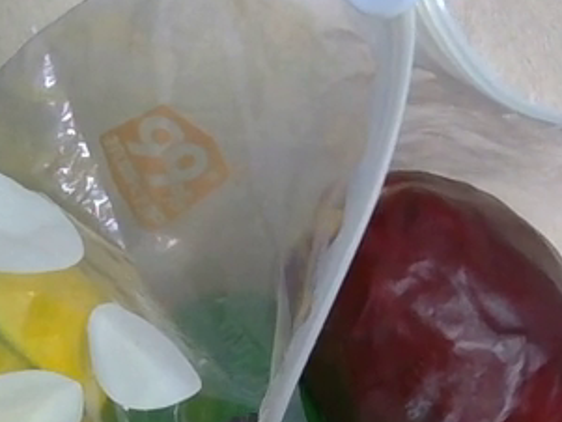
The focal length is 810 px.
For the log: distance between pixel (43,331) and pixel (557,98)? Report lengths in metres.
Roughly 0.210 metres in a straight line.
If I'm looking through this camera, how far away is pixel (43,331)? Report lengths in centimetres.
That's 19.4 centimetres.
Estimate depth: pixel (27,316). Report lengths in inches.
Somewhere near 7.6 inches.
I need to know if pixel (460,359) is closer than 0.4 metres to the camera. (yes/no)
yes
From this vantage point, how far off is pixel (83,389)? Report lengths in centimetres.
19.4 centimetres.
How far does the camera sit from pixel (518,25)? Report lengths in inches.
11.7 inches, roughly.
